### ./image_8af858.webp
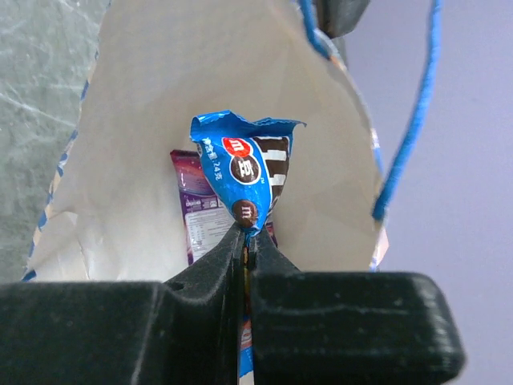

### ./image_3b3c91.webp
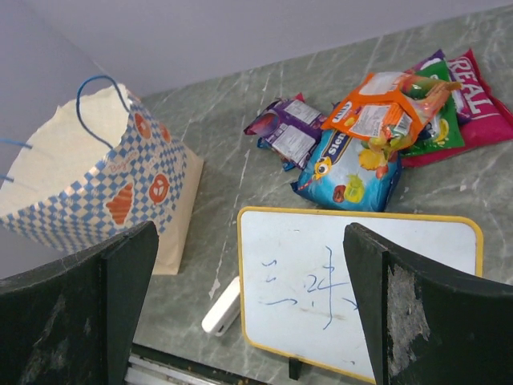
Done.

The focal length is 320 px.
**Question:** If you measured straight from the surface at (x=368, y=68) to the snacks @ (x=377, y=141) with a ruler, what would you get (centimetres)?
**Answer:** 28.6 cm.

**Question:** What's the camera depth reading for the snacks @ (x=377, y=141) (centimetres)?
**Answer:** 45.2 cm.

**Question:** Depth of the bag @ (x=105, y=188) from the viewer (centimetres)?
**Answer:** 45.9 cm.

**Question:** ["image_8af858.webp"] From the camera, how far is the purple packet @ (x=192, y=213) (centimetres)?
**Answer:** 37.6 cm.

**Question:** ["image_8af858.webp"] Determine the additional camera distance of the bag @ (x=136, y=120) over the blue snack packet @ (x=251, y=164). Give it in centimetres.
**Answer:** 23.4 cm.

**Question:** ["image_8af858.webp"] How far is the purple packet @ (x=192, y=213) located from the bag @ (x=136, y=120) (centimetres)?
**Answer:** 12.6 cm.

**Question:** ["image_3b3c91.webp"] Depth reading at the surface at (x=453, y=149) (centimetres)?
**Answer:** 46.8 cm.

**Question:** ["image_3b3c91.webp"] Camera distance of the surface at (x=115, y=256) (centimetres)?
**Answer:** 10.7 cm.

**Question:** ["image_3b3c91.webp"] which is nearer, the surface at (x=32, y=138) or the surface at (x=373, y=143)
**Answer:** The surface at (x=373, y=143).

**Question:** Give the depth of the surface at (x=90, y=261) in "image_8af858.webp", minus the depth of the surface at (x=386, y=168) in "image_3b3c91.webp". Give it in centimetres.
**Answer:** -15.5 cm.

